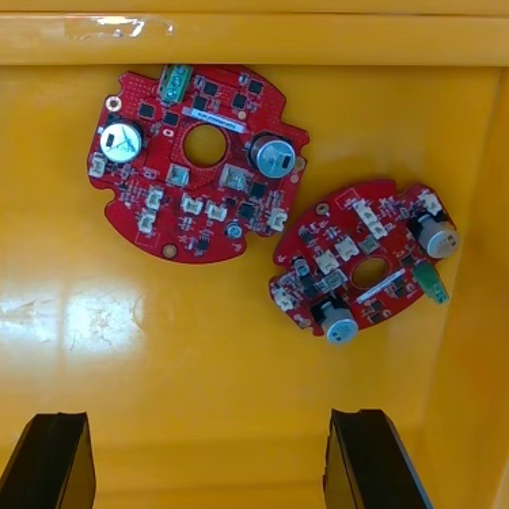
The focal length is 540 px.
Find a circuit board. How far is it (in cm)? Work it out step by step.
Pixel: (327, 249)
Edges: (271, 286), (453, 224)
Apparent span = √((453 − 271)² + (286 − 224)²) = 192 px
Real span ≈ 8.8 cm
Depth = focal length × real span ÷ apparent span = 540 × 8.8 ÷ 192 = 24.8 cm
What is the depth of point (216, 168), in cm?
23.5
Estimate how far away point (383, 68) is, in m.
0.230
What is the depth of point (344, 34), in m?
0.159
